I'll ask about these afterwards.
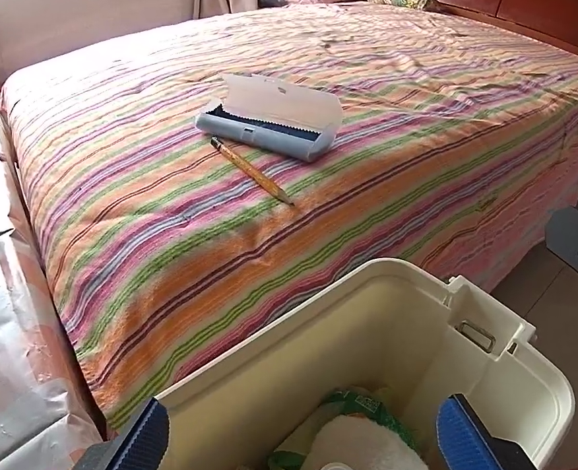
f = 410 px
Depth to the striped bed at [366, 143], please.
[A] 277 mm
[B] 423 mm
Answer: B
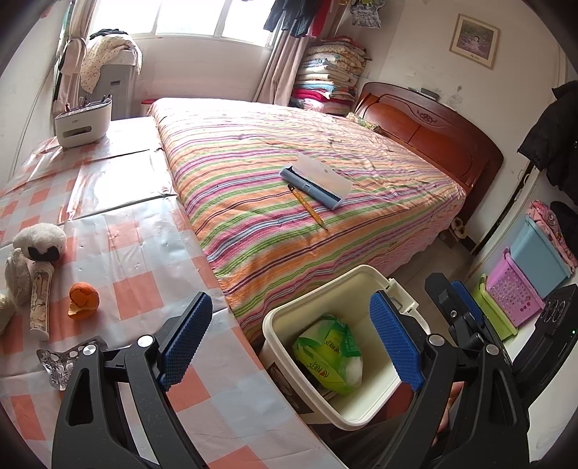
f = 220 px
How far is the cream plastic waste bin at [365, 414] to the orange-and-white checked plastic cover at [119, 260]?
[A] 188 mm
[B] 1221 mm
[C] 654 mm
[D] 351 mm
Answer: D
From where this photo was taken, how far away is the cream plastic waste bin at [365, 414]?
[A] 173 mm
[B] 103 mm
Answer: A
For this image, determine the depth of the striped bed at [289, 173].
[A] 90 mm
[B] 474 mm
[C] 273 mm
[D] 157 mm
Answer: B
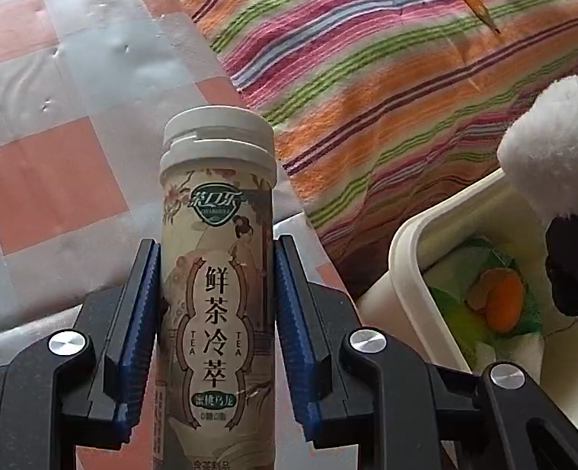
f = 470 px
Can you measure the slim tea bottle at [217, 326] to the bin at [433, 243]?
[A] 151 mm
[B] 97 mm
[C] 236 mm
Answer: A
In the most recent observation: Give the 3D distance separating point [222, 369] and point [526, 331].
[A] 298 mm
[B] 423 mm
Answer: A
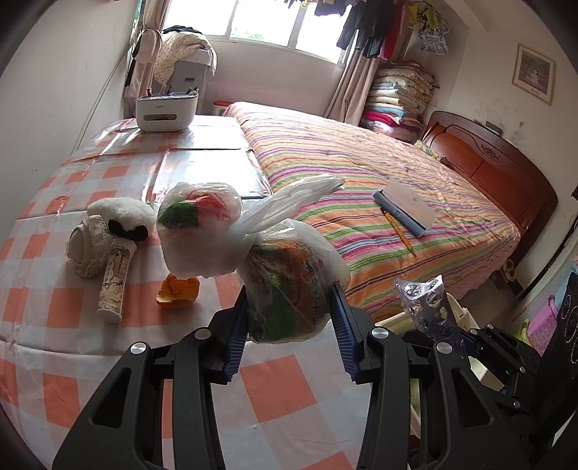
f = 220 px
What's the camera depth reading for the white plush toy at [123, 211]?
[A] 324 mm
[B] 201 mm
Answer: B
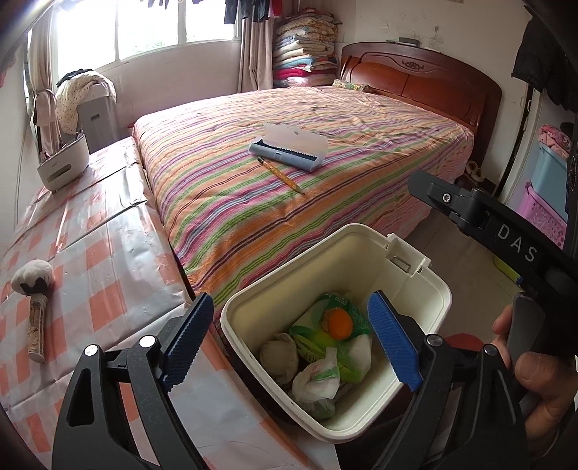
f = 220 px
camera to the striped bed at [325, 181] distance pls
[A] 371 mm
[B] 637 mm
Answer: A
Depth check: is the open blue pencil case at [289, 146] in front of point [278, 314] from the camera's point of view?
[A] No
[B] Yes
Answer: A
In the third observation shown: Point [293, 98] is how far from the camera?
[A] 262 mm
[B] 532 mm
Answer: A
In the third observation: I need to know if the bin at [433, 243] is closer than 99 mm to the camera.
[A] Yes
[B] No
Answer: B
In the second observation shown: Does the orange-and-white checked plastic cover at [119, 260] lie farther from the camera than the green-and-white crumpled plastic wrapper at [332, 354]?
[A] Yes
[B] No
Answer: B
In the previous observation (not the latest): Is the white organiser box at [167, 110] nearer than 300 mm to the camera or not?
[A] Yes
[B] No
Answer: B
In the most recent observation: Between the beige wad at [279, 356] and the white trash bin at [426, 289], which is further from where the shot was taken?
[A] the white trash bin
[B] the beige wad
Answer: B
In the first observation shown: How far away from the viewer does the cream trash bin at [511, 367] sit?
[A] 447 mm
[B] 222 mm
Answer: B
